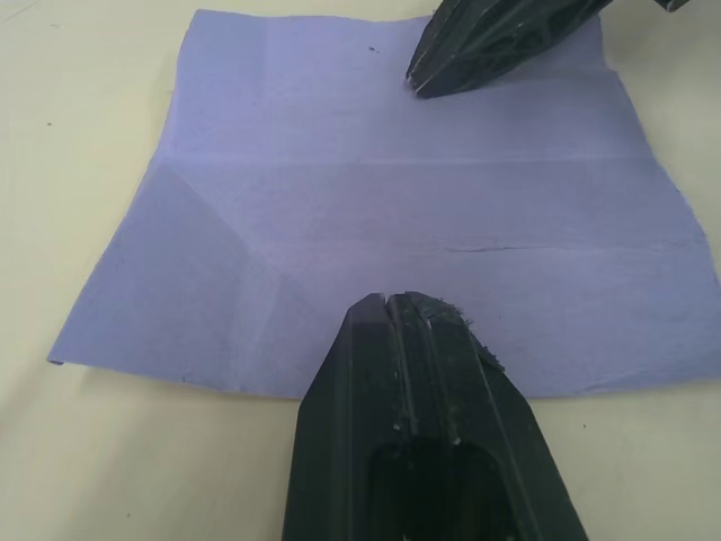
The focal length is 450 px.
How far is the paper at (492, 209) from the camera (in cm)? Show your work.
True span: about 14.0 cm
Opposite edges: (134, 201), (692, 214)
Apparent span = sqrt((692 - 134)^2 + (214 - 201)^2) = 558 px
Distance from the camera = focal length * true span / apparent span = 450 * 14.0 / 558 = 11.3 cm
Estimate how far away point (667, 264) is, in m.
0.10
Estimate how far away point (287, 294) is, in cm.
9.9
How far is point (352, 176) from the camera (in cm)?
11.9
